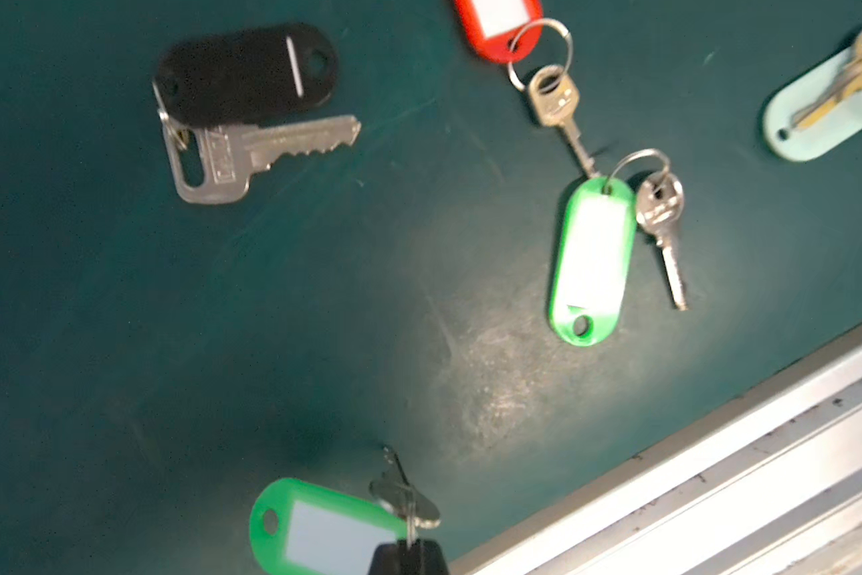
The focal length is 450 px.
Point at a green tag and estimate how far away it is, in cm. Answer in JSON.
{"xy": [600, 222], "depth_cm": 13.5}
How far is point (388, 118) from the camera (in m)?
0.130
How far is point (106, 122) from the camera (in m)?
0.123
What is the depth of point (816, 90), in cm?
13.8
